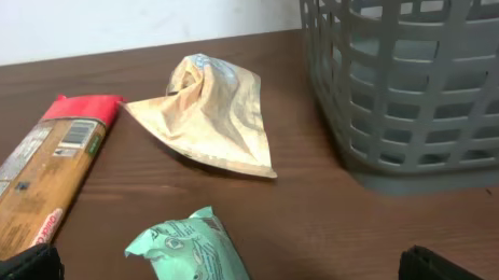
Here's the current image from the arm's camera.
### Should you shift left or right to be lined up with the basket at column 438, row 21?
Right, that's it.

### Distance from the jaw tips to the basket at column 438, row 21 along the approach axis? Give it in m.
Something like 0.14 metres.

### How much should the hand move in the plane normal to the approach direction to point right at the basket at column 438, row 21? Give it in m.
Move 0.12 metres to the right and 0.05 metres up.

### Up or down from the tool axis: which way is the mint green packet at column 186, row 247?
Move down.

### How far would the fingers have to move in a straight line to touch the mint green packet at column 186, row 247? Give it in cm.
My estimate: 14 centimetres.

